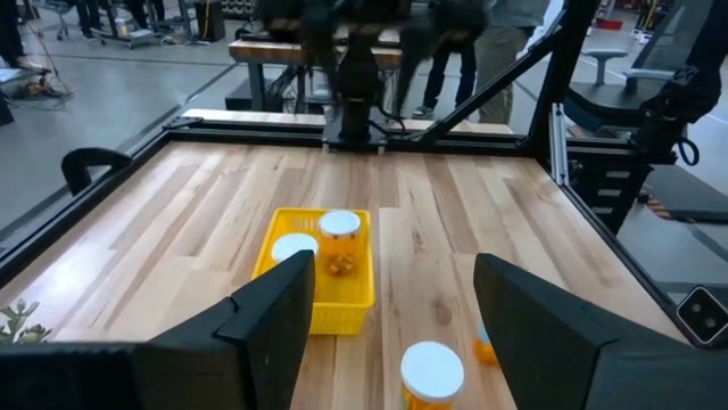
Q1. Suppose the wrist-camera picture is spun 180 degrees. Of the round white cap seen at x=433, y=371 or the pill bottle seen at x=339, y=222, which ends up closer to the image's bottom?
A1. the pill bottle

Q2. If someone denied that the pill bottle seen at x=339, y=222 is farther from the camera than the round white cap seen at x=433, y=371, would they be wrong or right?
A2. wrong

